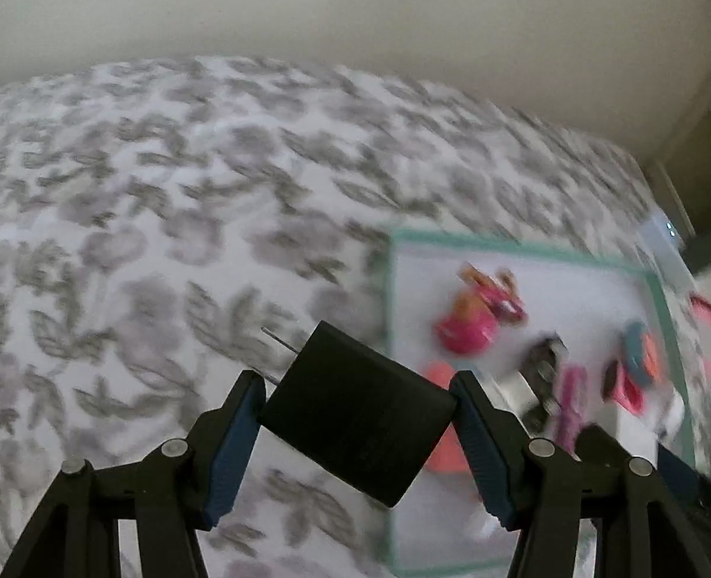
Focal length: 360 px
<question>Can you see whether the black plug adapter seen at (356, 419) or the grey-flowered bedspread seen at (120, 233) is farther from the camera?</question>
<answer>the grey-flowered bedspread</answer>
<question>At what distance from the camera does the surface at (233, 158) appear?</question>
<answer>about 31.9 centimetres</answer>
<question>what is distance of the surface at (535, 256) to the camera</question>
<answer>about 28.4 centimetres</answer>
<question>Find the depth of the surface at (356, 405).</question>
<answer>about 10.2 centimetres</answer>
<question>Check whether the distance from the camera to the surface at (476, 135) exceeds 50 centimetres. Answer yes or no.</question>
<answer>no</answer>
